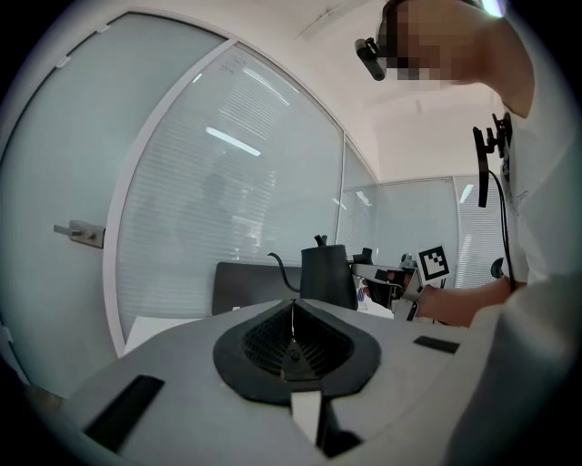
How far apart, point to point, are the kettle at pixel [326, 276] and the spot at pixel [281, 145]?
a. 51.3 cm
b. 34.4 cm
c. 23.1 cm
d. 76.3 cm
d
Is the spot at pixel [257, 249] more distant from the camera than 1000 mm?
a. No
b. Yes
a
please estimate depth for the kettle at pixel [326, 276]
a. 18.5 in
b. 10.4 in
b
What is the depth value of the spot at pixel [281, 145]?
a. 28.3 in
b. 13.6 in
a
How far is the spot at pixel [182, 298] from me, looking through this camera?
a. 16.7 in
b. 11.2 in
a
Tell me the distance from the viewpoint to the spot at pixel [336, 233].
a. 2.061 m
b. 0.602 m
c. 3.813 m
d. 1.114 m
d
